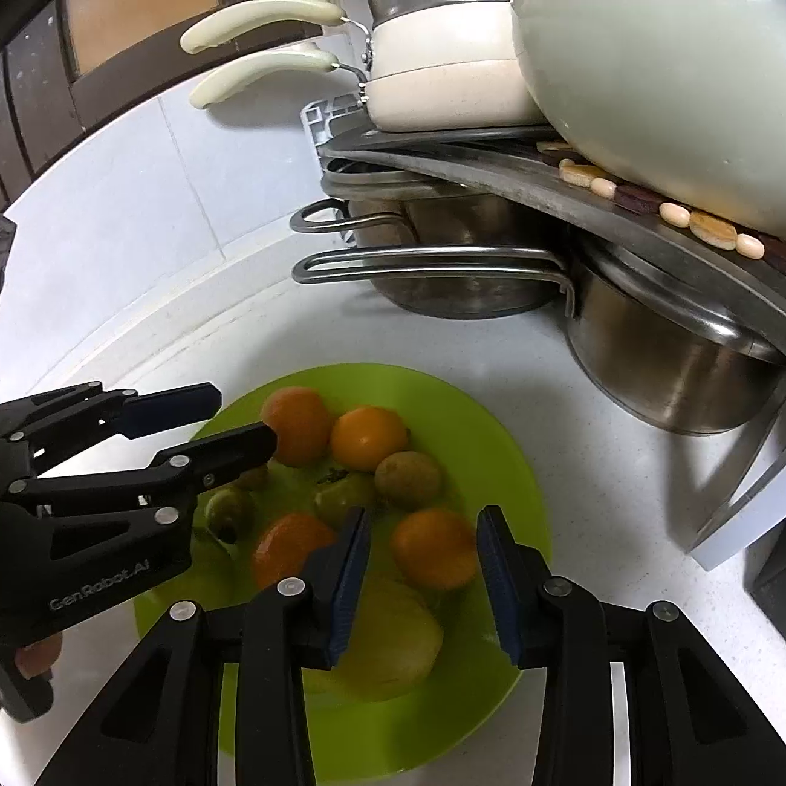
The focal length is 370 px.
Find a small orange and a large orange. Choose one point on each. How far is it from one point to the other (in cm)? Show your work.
Small orange: pixel (365, 435), depth ≈ 17.1 cm
Large orange: pixel (298, 416), depth ≈ 17.4 cm
Offset in the image plane ≈ 3.5 cm
Depth offset = 17.4 - 17.1 = 0.3 cm
Straight-line distance = √(offset in the image plane² + depth offset²) = √(3.5² + 0.3²) = 3.5 cm
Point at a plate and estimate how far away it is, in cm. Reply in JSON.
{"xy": [466, 683], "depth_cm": 11.1}
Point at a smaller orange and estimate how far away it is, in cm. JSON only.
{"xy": [282, 552], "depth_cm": 13.1}
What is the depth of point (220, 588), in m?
0.135
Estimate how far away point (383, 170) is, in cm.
18.7
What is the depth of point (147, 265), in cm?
27.3
